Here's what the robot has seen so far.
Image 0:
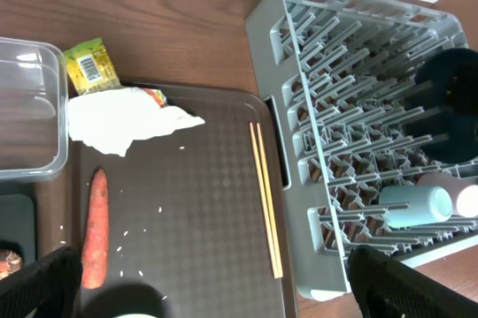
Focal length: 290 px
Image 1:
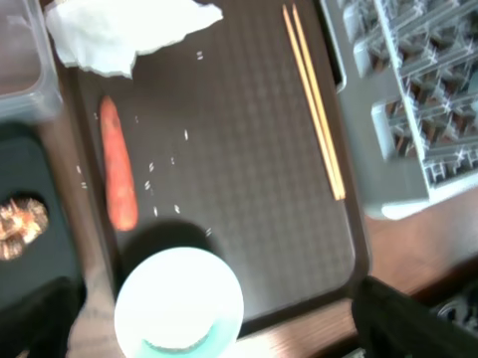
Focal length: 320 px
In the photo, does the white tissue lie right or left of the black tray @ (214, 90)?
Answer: left
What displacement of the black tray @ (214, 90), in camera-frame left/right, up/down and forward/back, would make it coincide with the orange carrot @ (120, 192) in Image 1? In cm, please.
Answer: left 9.0, down 11.3, back 5.3
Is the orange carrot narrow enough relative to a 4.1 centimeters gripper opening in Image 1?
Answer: Yes.
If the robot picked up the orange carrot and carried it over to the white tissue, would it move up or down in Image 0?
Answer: up
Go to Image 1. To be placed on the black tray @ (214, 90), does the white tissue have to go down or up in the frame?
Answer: down
